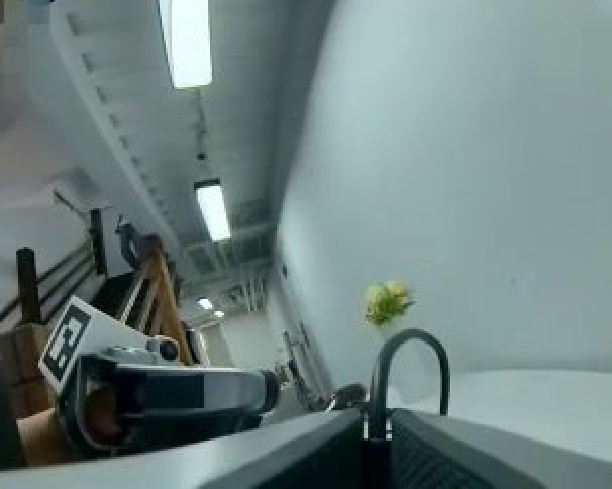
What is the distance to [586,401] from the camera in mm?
331

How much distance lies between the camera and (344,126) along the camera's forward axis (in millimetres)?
1325

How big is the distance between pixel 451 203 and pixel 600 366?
1.800ft

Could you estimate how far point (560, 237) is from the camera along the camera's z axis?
466 millimetres

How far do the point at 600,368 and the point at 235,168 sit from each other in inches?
121.77

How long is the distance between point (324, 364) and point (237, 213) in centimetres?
211.7

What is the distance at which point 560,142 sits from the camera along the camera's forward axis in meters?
0.425

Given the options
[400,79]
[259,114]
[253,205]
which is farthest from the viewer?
[253,205]

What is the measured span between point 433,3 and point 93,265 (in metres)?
5.970

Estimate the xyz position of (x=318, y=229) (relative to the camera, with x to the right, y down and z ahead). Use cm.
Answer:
(8.1, -10.5, 210.1)

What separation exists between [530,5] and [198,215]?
3676mm

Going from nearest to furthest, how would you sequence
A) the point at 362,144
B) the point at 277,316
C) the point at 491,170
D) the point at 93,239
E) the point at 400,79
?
the point at 491,170, the point at 400,79, the point at 362,144, the point at 277,316, the point at 93,239

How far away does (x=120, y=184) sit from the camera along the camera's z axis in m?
2.284

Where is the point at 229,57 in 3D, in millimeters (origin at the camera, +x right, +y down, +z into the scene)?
(-518, -1169, 1798)

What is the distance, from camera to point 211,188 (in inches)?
99.39

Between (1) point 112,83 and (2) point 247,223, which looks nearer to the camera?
(1) point 112,83

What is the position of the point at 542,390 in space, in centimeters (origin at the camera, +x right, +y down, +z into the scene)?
(45.7, 29.4, 44.9)

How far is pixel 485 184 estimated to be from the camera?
0.635 meters

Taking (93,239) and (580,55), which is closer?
(580,55)

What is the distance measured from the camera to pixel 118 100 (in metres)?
1.810

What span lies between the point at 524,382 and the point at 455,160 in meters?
0.575

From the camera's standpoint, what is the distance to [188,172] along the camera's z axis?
9.344 ft

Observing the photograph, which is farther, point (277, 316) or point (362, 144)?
point (277, 316)
